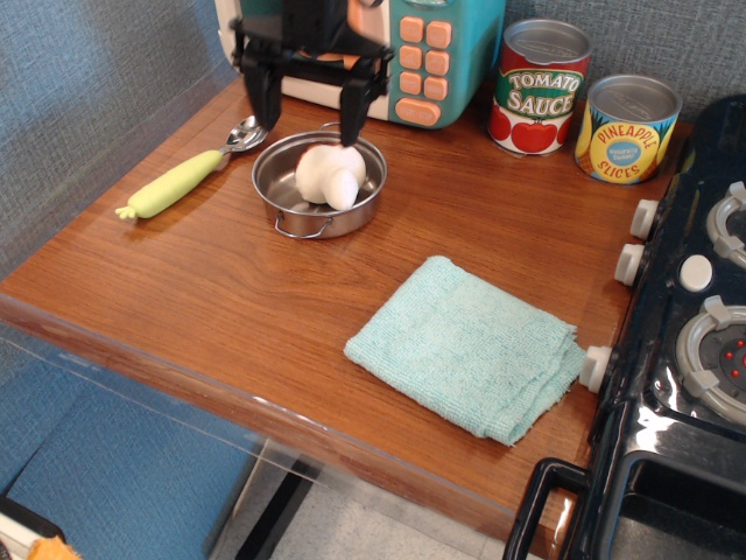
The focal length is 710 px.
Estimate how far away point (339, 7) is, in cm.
42.4
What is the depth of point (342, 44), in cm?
42.6
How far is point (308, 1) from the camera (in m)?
0.40
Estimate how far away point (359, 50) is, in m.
0.42
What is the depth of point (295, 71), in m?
0.44
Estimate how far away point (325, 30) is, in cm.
41.2
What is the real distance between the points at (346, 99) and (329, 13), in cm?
5.2
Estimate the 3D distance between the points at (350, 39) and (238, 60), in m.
0.07
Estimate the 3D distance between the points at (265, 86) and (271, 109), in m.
0.02
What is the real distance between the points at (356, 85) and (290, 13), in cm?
5.5
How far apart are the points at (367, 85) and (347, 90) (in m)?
0.01
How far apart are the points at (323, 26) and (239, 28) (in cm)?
5.8
